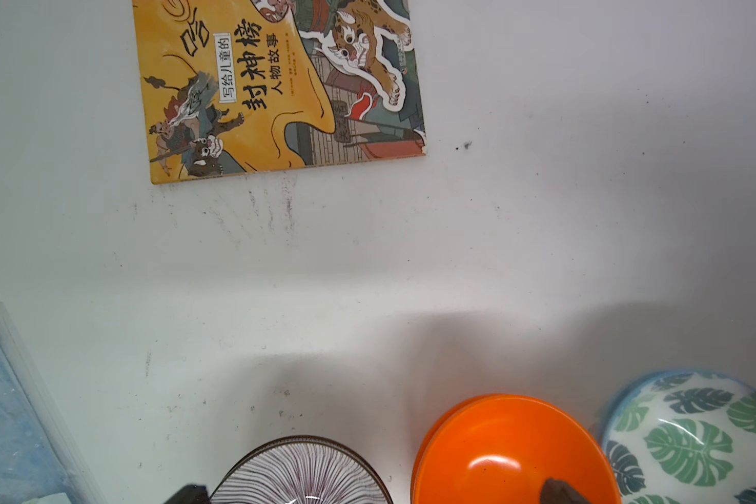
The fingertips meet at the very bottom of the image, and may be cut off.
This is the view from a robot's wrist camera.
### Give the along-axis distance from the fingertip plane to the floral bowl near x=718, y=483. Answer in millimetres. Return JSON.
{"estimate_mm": 90}

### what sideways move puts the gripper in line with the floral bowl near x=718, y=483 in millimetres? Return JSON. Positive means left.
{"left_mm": -226}

